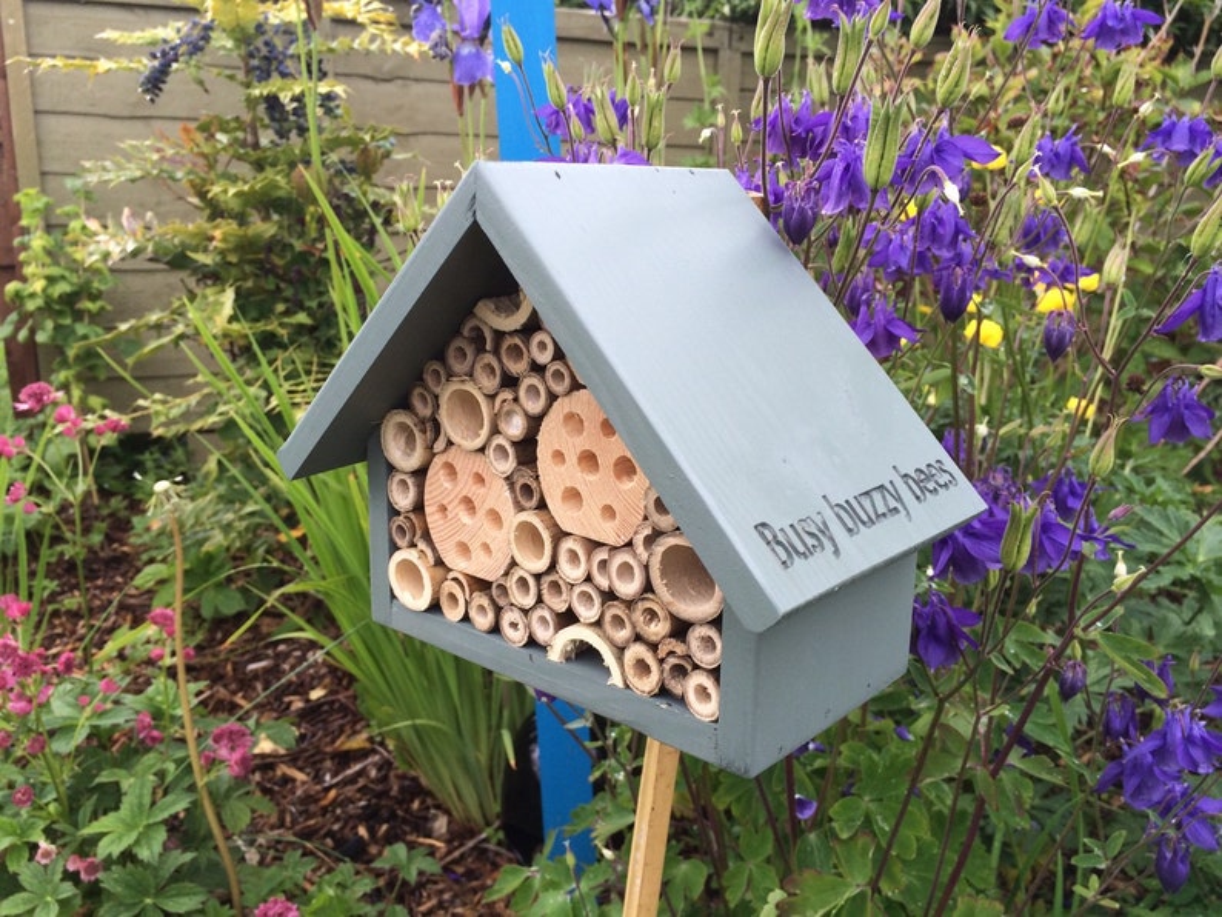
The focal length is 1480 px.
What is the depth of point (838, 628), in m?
0.464
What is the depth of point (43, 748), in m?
0.673
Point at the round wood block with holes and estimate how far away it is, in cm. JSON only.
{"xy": [588, 473], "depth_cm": 46.3}
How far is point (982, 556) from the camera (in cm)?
52.8
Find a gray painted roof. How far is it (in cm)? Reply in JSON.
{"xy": [674, 366], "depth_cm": 42.7}
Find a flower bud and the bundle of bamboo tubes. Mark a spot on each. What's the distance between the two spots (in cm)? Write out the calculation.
Flower bud: at (882, 143), depth: about 48.8 cm
Bundle of bamboo tubes: at (544, 514), depth: about 47.9 cm
Gap across the image: about 16.5 cm
Depth gap = 48.8 - 47.9 = 0.9 cm
Distance = sqrt(gap across the image^2 + depth gap^2) = sqrt(16.5^2 + 0.9^2) = 16.5 cm
